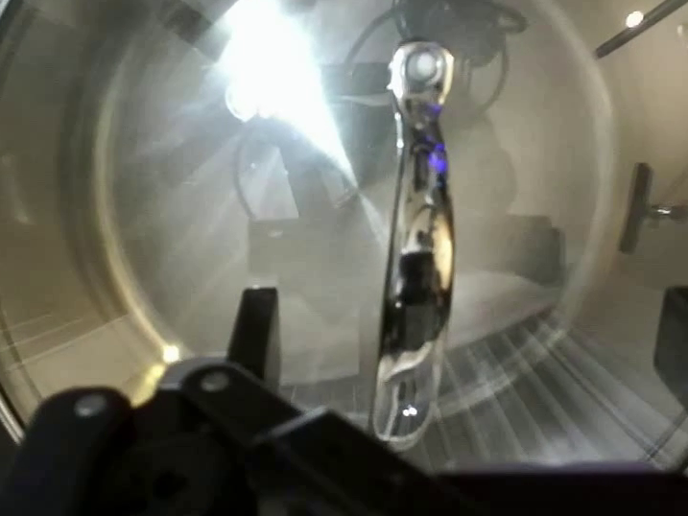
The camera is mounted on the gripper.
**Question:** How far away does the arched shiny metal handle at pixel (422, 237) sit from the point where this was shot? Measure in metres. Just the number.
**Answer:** 0.157

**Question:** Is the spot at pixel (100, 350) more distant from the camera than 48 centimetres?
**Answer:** no

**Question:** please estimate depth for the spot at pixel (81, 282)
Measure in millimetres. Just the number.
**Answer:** 290

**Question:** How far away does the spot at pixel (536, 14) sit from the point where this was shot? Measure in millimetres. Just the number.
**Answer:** 291

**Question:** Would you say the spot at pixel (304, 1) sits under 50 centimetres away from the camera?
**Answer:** yes

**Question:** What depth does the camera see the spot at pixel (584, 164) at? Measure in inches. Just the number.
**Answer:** 12.2

